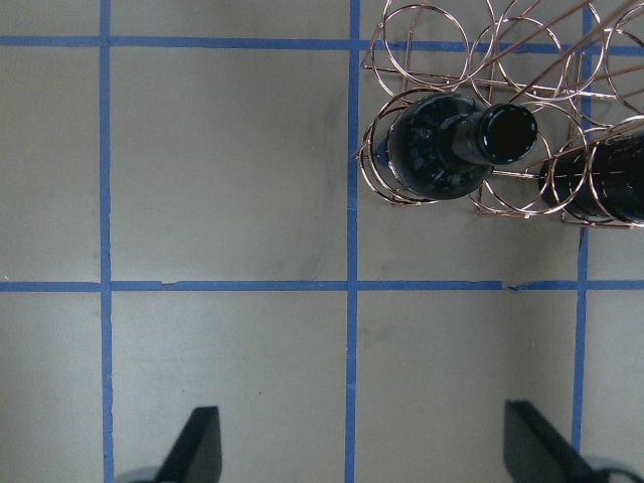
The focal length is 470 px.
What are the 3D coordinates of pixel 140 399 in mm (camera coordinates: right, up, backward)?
(-188, -162, -466)

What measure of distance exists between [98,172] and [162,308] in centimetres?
14.7

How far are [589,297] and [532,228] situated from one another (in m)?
0.094

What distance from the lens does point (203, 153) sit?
0.457 m

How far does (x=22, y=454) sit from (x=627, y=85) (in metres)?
0.717

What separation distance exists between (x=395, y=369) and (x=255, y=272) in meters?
0.175

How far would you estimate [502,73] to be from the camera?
47.3 centimetres

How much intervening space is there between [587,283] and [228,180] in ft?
1.247

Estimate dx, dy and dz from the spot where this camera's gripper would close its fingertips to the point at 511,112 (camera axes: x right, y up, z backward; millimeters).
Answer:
(73, 118, -52)

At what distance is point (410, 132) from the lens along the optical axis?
300 mm

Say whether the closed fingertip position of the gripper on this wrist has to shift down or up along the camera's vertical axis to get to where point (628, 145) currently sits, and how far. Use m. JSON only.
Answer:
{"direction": "up", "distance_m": 0.128}

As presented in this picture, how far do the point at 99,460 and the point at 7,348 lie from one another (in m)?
0.144

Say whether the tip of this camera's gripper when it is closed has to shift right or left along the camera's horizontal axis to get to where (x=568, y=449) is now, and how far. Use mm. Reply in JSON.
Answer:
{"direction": "right", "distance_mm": 48}

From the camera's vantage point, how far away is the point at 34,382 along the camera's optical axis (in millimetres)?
461

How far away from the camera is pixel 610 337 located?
483mm

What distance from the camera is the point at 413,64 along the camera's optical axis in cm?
46.1

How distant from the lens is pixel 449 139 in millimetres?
262

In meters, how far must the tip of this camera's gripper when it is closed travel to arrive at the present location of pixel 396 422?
0.349

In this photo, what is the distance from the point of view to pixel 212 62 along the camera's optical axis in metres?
0.453

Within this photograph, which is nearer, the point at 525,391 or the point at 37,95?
the point at 37,95

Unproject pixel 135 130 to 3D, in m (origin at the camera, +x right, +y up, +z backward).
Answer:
(-0.188, 0.106, -0.453)

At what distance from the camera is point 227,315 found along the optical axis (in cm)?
46.6

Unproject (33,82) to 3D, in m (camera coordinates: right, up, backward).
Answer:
(-0.284, 0.151, -0.447)
